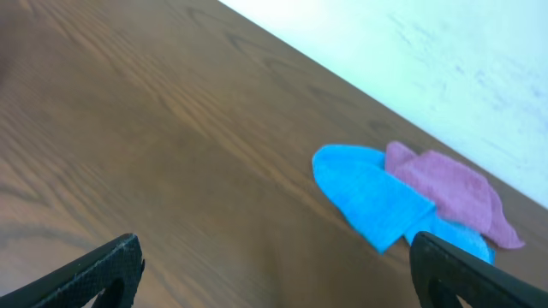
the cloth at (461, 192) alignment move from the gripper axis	Right: 293 millimeters; down: 164 millimeters.
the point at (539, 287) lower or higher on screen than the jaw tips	Lower.
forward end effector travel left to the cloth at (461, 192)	294 millimeters.
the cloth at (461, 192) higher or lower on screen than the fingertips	Higher.
